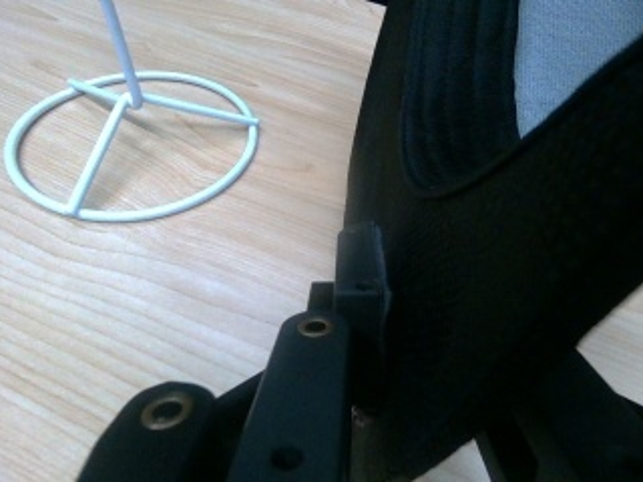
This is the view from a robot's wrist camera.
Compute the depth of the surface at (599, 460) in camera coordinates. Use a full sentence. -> The distance from the camera to the surface at (599, 460) comes out to 4.8 cm.
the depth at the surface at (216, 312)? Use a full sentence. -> The estimated depth of the surface at (216, 312) from the camera is 19.9 cm.
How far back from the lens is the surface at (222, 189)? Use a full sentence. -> The surface at (222, 189) lies at roughly 24.4 cm from the camera.
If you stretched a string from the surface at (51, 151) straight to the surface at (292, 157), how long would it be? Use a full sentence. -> The distance from the surface at (51, 151) to the surface at (292, 157) is 13.7 cm.
